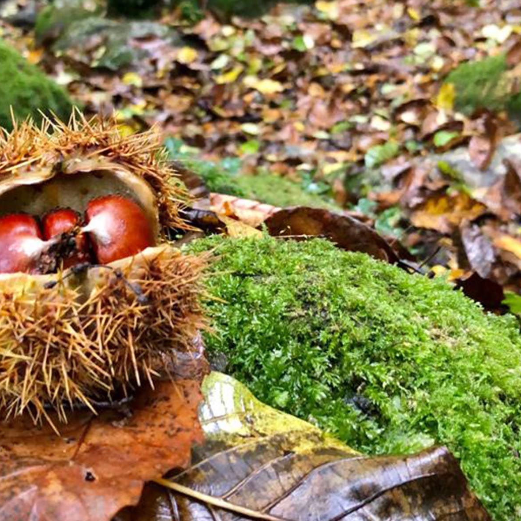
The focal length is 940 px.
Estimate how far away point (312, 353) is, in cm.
32.4
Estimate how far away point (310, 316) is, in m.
0.34
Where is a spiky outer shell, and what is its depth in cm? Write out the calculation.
Pixel: (65, 304)
Endpoints: (37, 417), (87, 121)
Size in the image = sqrt((87 - 37)^2 + (417 - 121)^2) = 300 px
Actual size ≈ 8.4 cm
Distance from the camera = focal length * actual size / size in the image = 940 * 8.4 / 300 = 26.3 cm
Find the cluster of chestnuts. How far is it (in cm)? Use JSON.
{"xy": [62, 238], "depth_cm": 27.2}
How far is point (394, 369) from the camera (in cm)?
32.0
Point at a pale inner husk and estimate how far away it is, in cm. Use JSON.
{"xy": [49, 199], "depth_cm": 30.3}
